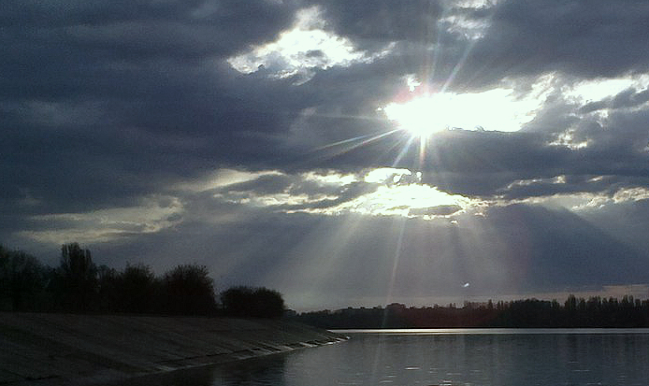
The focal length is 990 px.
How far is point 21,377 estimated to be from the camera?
7066 cm

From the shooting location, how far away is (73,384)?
3004 inches

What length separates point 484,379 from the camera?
7836 cm

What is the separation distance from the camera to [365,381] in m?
79.5

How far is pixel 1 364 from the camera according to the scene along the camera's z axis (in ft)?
237
